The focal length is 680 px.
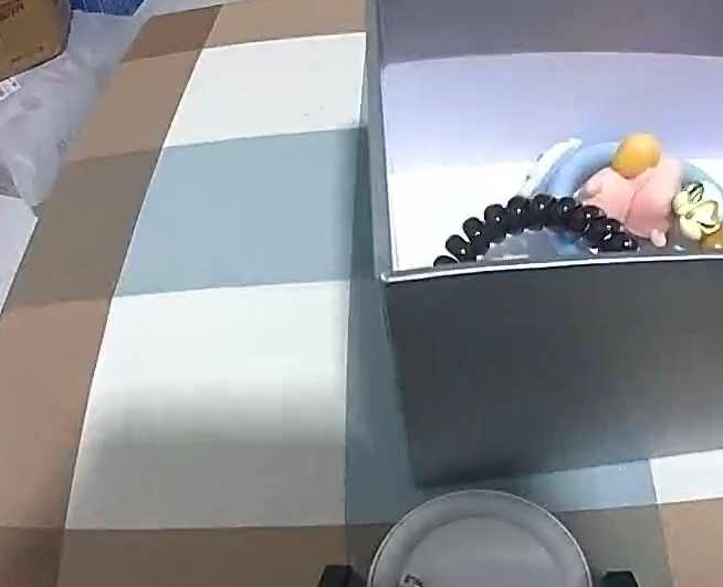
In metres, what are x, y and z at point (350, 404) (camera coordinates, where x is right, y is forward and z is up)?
(-0.002, 0.147, -0.024)

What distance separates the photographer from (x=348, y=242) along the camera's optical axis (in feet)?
0.585

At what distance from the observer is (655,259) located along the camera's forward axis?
0.083 m

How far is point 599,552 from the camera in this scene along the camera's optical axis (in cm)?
11.8

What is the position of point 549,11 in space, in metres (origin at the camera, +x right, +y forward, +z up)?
(0.043, 0.153, 0.071)

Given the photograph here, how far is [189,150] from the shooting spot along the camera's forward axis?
212 millimetres

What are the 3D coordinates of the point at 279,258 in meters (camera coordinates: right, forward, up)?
(-0.021, 0.177, 0.010)

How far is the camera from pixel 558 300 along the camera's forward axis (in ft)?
0.292

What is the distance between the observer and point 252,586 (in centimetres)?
12.4

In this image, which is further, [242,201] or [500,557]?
[242,201]

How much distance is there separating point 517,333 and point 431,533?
0.051 m

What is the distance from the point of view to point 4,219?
885 millimetres

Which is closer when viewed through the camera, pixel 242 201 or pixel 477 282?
pixel 477 282

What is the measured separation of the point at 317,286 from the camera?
0.557ft

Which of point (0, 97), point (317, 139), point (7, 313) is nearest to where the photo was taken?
point (7, 313)

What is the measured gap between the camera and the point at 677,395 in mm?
109

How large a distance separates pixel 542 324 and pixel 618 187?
7.8 cm

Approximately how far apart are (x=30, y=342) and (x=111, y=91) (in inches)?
4.63

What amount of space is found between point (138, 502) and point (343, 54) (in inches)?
6.72

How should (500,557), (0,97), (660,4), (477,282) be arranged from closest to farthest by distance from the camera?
(477,282), (500,557), (660,4), (0,97)

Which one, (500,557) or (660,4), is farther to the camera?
(660,4)

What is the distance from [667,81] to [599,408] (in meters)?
0.104

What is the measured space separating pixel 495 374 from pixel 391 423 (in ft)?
0.152
